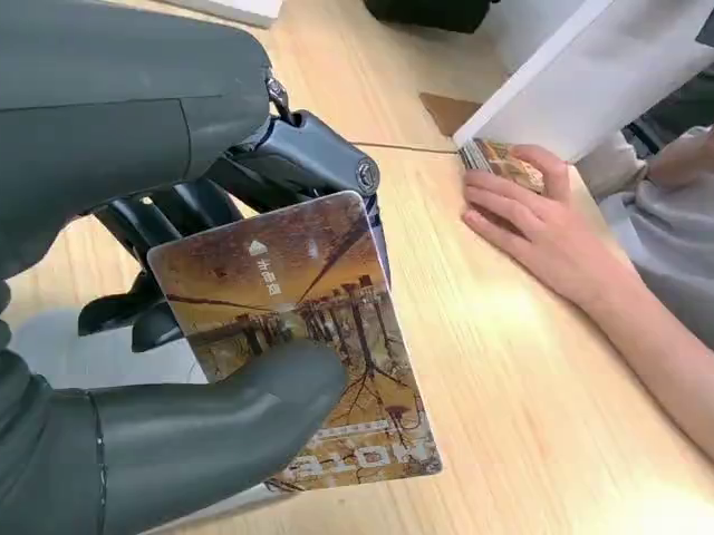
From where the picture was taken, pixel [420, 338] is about 12 in away.
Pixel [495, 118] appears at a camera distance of 16 in.
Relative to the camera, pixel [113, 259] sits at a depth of 9 in.
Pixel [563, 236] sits 15 in from the camera.
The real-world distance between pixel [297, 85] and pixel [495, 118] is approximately 7 in.
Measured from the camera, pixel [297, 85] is 14 in away.
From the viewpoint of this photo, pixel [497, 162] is 17 in away.
